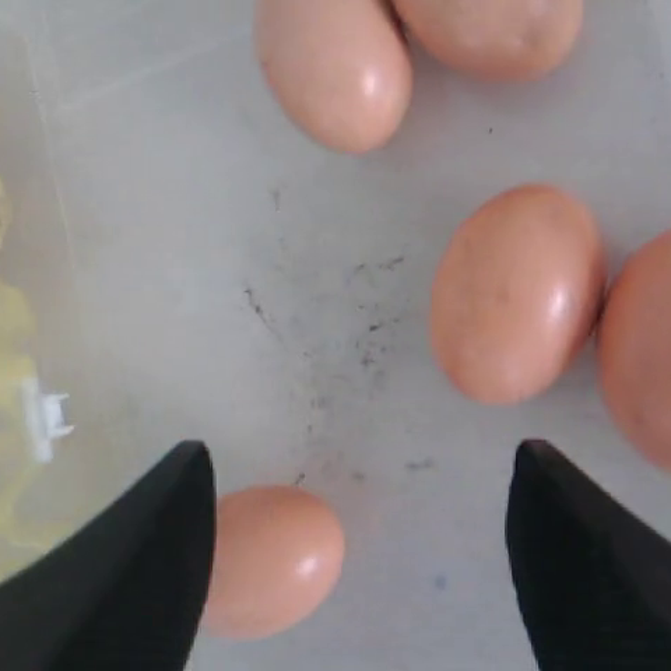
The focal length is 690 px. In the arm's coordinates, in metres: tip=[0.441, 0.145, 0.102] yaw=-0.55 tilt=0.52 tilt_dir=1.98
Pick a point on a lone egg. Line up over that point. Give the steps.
Lone egg: at (276, 557)
Going straight down, the gripper lands at: (470, 412)
Offset right in the image ≈ -0.048 m
Offset up in the image ≈ -0.041 m
Image right, in the arm's axes = (cos(yaw), sin(yaw)) = (cos(-0.55), sin(-0.55)) = (0.853, -0.523)
Image up, in the arm's axes = (-sin(yaw), cos(yaw)) = (0.523, 0.853)
Move = offset right × image right + offset up × image up = -0.048 × (0.853, -0.523) + (-0.041) × (0.523, 0.853) = (-0.062, -0.010) m
Target = tip + move = (0.441, 0.145) + (-0.062, -0.010) = (0.379, 0.135) m
Length of the move = √((-0.062)² + (-0.010)²) = 0.063 m
Lined up before moving (within 0.02 m)? 0.063 ≥ 0.02, so no
